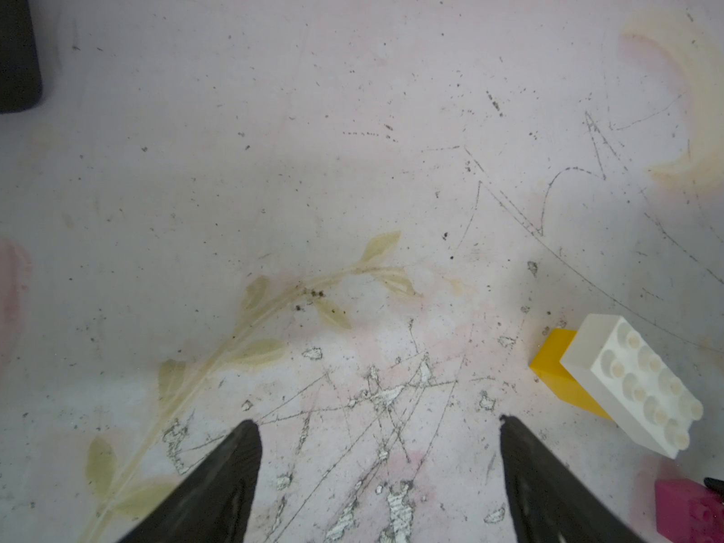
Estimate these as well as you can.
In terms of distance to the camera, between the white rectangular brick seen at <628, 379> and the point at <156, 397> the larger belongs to the point at <156, 397>.
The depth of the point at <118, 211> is 16 centimetres.
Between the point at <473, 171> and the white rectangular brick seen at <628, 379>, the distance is 14 centimetres.
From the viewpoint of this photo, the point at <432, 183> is 19 centimetres away.
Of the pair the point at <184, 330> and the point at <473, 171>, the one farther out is the point at <473, 171>.
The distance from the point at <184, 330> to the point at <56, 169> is 10 centimetres.
